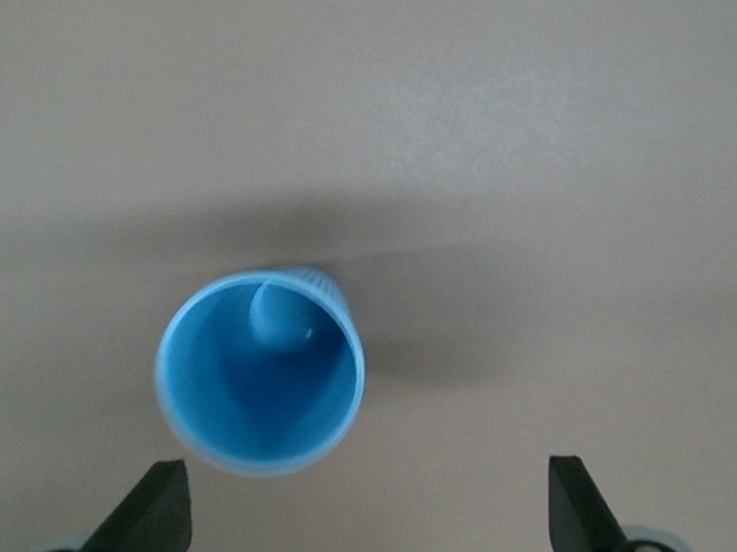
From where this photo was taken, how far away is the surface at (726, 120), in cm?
31.9 cm
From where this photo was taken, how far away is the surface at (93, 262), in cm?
34.6 cm
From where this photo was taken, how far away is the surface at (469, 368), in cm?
34.7 cm
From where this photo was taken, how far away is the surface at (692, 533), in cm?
35.2 cm
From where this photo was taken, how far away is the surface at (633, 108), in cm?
32.1 cm
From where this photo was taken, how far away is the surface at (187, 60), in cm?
32.5 cm
